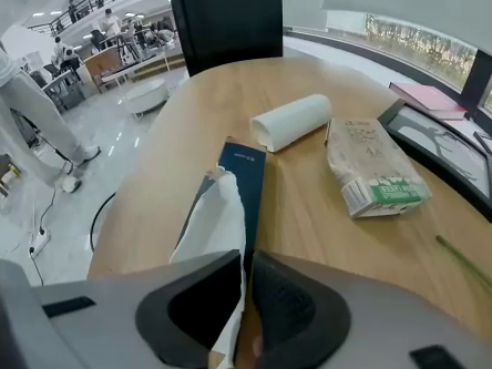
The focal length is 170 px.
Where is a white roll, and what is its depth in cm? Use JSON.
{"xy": [290, 122], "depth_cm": 17.5}
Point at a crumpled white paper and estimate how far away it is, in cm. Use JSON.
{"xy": [212, 221], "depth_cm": 12.0}
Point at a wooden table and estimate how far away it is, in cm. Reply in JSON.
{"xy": [304, 214], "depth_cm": 13.1}
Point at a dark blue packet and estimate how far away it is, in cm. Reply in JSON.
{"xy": [246, 178], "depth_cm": 13.5}
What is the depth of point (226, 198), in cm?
12.3
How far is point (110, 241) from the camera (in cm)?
12.6
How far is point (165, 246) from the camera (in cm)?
12.2
